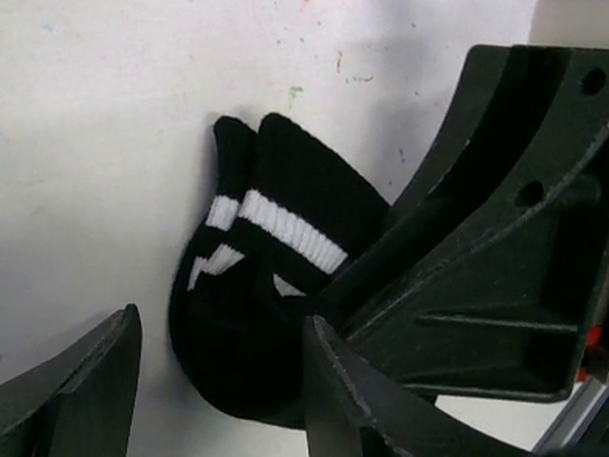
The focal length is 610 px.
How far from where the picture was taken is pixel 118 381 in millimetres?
120

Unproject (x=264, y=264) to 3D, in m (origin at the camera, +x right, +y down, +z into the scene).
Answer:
(-0.012, 0.011, 0.183)

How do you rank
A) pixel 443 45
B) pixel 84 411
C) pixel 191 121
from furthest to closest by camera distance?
pixel 443 45
pixel 191 121
pixel 84 411

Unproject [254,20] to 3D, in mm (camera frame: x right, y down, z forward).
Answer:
(-17, -71, 209)

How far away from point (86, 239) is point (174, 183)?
34 millimetres

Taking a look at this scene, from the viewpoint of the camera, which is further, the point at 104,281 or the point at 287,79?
the point at 287,79

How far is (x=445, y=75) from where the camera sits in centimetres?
30.4

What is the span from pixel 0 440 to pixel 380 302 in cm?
12.4

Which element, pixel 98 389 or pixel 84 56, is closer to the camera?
pixel 98 389

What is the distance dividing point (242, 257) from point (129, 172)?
1.64 inches

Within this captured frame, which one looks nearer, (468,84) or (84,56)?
(84,56)

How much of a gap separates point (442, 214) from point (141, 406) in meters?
0.11

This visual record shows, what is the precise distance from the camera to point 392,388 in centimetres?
9.8

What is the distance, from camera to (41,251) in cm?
14.6

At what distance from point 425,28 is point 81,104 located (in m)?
0.19

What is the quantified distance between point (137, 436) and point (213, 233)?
62mm

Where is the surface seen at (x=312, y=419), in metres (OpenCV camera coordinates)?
(0.002, 0.041, 0.130)

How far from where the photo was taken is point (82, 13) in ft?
0.53

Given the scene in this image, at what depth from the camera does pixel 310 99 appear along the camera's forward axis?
0.747ft

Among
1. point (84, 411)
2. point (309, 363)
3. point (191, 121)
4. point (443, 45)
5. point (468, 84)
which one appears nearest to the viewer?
point (84, 411)

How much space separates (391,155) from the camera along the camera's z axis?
264 mm

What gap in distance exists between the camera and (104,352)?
0.11 meters

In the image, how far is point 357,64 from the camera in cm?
25.1
